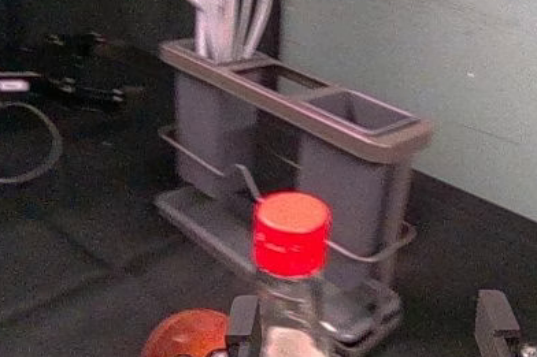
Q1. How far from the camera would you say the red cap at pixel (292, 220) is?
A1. From the viewpoint of this photo, the red cap at pixel (292, 220) is 20.3 centimetres away.

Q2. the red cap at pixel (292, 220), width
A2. Edge to edge, the red cap at pixel (292, 220) spans 2.8 centimetres.

